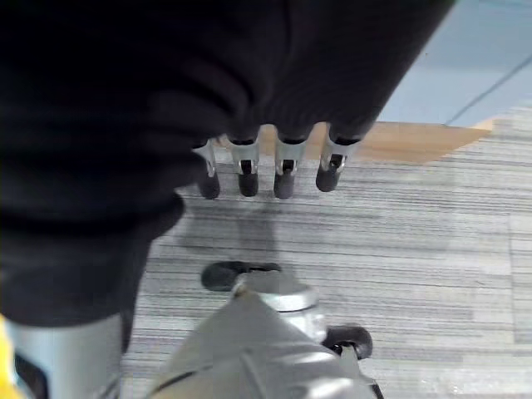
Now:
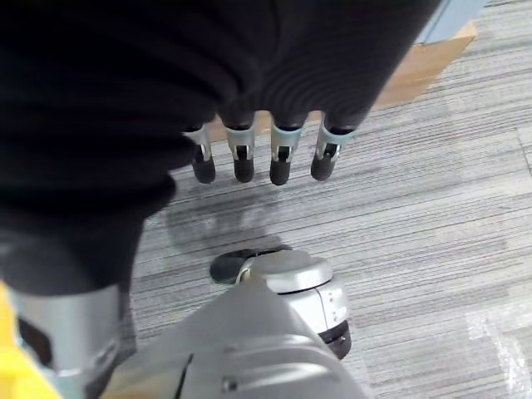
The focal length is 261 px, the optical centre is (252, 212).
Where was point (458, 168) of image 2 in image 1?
[448, 236]
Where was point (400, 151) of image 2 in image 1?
[400, 206]
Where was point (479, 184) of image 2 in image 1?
[462, 255]
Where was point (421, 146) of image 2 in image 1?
[420, 207]
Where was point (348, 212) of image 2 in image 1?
[340, 249]
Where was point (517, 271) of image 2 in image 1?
[476, 342]
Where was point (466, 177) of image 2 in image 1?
[453, 246]
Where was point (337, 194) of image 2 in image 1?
[333, 229]
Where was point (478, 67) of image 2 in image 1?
[490, 150]
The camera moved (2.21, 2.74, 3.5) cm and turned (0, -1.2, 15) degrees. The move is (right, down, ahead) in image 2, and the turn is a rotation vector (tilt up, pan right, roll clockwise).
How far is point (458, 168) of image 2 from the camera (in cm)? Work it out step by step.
Same point in image 1: (448, 236)
Lens distortion: small
Corrected for the turn = (448, 236) rotated by (0, 1.2, -15) degrees = (456, 183)
Shift in y = 183 - 168 = 15 px
Pixels from centre = 183 - 212 = -29 px
Depth = (focal length * move down - pixels from centre * move ahead) / shift = (261 * 2.74 - (-29) * 3.5) / 15 = (715.14 - (-101.5)) / 15 = 816.64 / 15 = 54.4 cm
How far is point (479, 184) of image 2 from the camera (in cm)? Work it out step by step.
Same point in image 1: (462, 255)
Lens distortion: small
Corrected for the turn = (462, 255) rotated by (0, 1.2, -15) degrees = (475, 198)
Shift in y = 198 - 184 = 14 px
Pixels from centre = 198 - 212 = -14 px
Depth = (focal length * move down - pixels from centre * move ahead) / shift = (261 * 2.74 - (-14) * 3.5) / 14 = (715.14 - (-49)) / 14 = 764.14 / 14 = 54.6 cm
